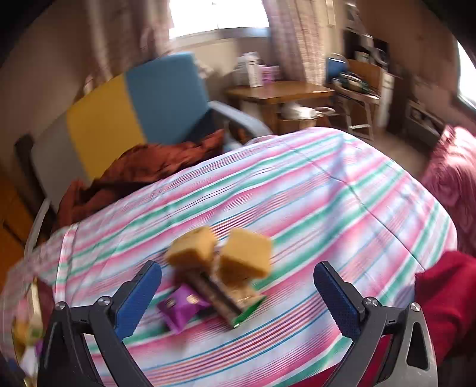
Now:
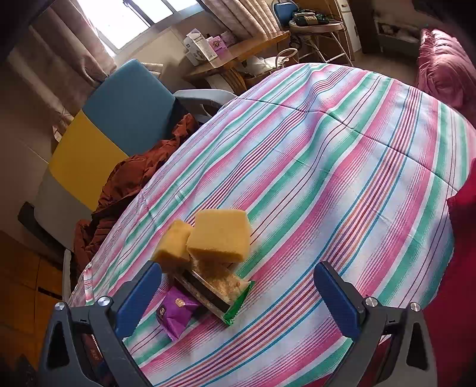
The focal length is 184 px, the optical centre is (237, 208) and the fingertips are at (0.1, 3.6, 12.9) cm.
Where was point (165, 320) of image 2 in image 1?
[172, 312]
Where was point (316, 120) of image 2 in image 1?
[338, 188]
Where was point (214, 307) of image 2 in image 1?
[227, 310]
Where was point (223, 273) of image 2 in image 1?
[241, 284]
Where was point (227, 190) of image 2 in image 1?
[253, 217]
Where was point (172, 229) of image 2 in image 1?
[203, 234]
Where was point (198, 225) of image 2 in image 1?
[232, 239]
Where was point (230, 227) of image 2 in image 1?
[259, 249]
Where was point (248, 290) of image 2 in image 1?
[261, 302]
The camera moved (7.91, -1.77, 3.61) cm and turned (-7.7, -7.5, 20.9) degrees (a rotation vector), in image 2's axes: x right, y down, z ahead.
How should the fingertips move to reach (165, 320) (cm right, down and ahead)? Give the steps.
In image 1: (172, 312)
Lens distortion: too large to triangulate
Estimated depth ≈ 17.9 cm
Right of the camera ≈ -8.7 cm
Down from the camera ≈ 13.5 cm
Offset = (right, down, depth) - fingertips = (-8.7, 13.5, 17.9) - (0.1, 3.6, 12.9) = (-8.8, 9.9, 5.0) cm
Between the fingers? no
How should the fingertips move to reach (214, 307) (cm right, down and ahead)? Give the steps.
In image 1: (227, 310)
Lens distortion: too large to triangulate
Estimated depth ≈ 17.5 cm
Right of the camera ≈ -2.4 cm
Down from the camera ≈ 10.6 cm
Offset = (right, down, depth) - fingertips = (-2.4, 10.6, 17.5) - (0.1, 3.6, 12.9) = (-2.5, 7.0, 4.6) cm
Between the fingers? no
